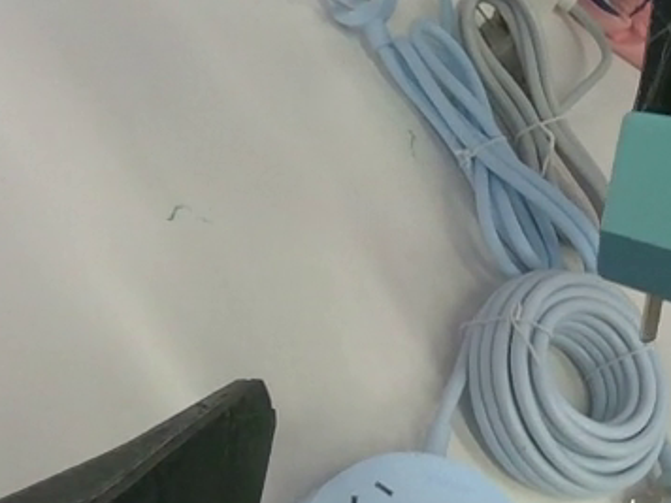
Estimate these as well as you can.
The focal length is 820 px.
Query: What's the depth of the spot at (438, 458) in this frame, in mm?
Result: Roughly 311 millimetres from the viewpoint.
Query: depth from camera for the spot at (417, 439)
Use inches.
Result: 13.6 inches from the camera.
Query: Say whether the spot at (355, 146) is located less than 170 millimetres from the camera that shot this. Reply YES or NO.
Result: NO.
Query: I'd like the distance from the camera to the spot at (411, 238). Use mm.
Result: It's about 400 millimetres away.
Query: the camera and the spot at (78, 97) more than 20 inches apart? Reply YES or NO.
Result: NO.
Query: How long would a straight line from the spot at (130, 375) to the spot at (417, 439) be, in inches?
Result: Around 4.6 inches.
